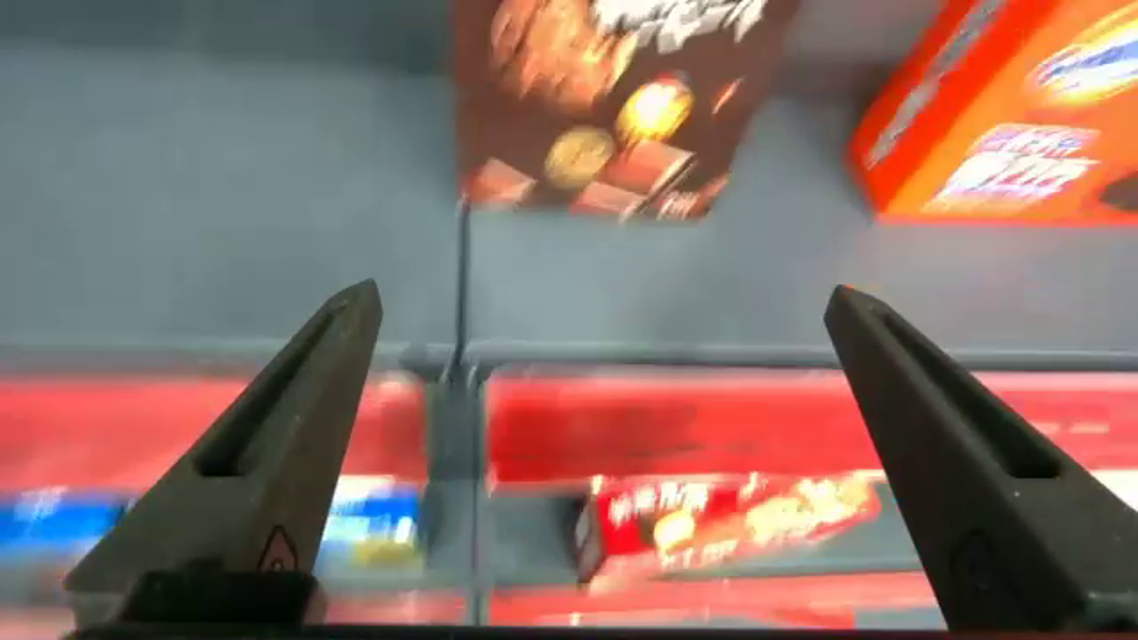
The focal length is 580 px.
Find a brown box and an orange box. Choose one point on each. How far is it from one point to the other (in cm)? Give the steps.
Brown box: pixel (612, 98), depth ≈ 17.5 cm
Orange box: pixel (1005, 107), depth ≈ 19.2 cm
Difference across the image ≈ 13.3 cm
Depth difference = 19.2 − 17.5 = 1.7 cm
Distance = √(difference across the image² + depth difference²) = √(13.3² + 1.7²) = 13.4 cm
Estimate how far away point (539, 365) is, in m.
0.182
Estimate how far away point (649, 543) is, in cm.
45.8
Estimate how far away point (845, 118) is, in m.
0.262
